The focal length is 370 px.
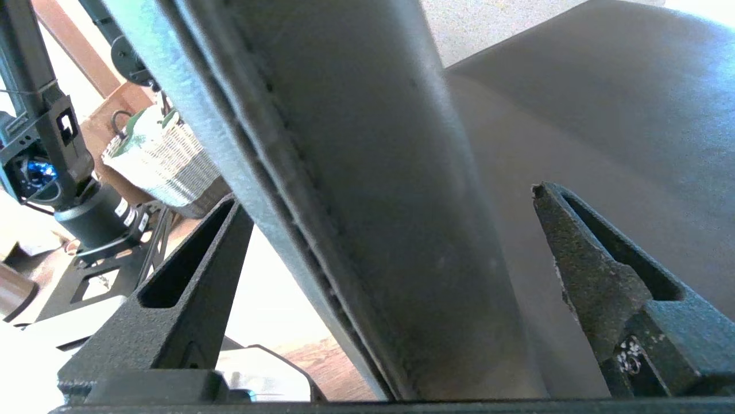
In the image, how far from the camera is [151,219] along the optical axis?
597 mm

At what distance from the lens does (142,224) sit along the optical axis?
0.579 meters
